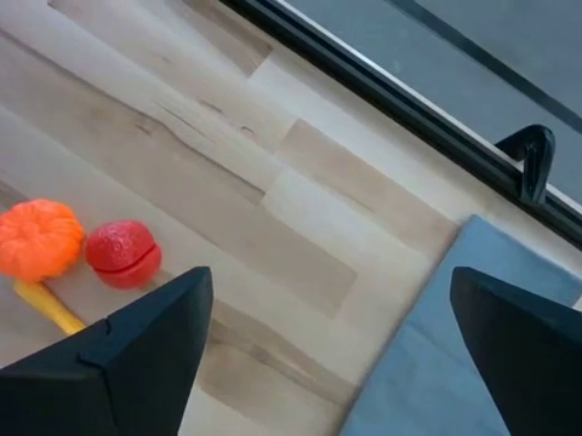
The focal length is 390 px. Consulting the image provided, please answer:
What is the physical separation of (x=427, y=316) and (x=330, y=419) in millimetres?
107

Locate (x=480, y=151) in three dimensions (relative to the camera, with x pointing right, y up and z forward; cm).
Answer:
(17.3, 6.0, 35.3)

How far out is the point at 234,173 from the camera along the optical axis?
1.041ft

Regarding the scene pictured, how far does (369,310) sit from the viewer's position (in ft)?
1.016

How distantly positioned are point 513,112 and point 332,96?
4.647 feet

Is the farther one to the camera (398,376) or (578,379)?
(398,376)

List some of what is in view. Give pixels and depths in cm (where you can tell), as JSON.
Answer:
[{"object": "grey slab", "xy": [455, 327]}, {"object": "dark frame rail", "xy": [440, 133], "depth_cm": 34.9}]

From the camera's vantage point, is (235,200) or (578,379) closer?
(578,379)

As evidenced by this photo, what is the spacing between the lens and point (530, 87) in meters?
1.523

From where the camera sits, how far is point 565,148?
1.470 m

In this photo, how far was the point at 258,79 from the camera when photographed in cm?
34.3

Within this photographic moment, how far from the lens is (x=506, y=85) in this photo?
1.501 metres

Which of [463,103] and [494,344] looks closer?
[494,344]

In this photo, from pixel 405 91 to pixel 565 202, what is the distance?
7.12 inches

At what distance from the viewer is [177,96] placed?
0.325 metres

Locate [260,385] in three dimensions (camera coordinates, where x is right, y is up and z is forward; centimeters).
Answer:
(-2.2, -11.9, 28.0)

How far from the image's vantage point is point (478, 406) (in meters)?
0.298

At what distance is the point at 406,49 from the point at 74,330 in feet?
4.912
